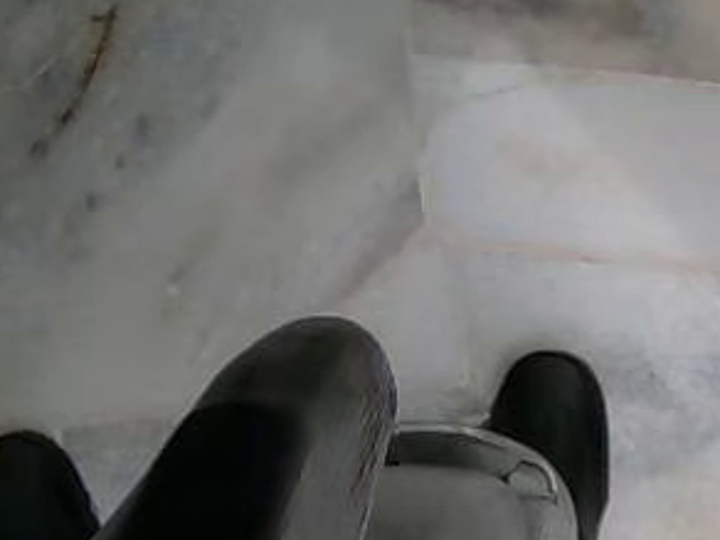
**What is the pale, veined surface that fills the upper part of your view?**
Floor

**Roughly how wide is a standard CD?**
A standard CD is about 12 centimetres across.

**Give the depth of the white marble floor seen at (676, 57) relative to the camera. (Unit: mm) Answer in JSON.**
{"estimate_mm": 615}

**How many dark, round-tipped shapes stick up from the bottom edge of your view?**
Three dark shapes

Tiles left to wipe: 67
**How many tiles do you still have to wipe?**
67 tiles

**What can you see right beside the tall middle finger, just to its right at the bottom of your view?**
A grey, rounded object

